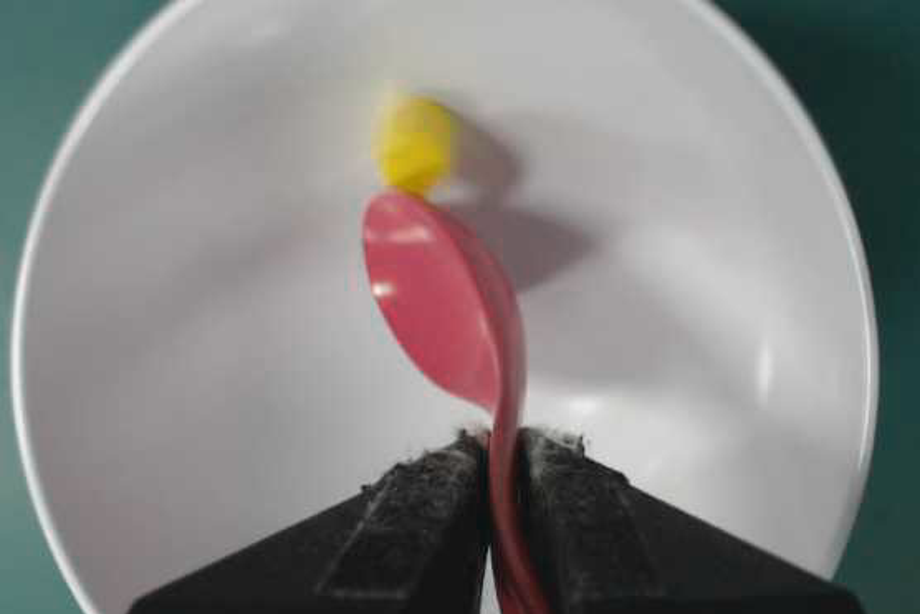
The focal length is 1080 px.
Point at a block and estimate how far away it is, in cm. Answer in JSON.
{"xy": [416, 144], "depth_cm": 22.0}
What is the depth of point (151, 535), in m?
0.213
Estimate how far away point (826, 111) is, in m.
0.228
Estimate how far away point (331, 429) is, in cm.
23.7
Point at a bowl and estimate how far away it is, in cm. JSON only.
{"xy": [695, 249], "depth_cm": 21.1}
